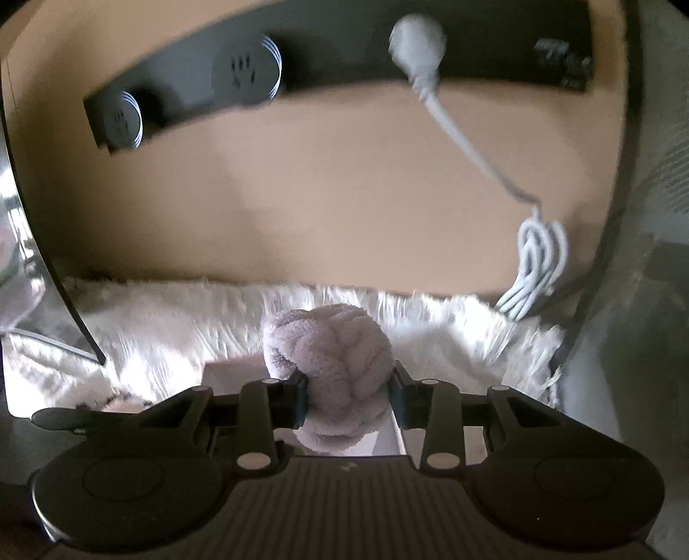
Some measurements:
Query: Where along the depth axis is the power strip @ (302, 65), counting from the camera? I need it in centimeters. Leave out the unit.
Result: 19.5
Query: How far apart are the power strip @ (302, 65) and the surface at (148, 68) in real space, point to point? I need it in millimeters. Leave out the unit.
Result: 161
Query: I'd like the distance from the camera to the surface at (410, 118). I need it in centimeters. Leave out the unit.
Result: 22.5
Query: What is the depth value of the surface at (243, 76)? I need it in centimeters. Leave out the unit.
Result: 18.6
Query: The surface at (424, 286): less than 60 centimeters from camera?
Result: Yes
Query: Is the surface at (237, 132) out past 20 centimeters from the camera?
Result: Yes
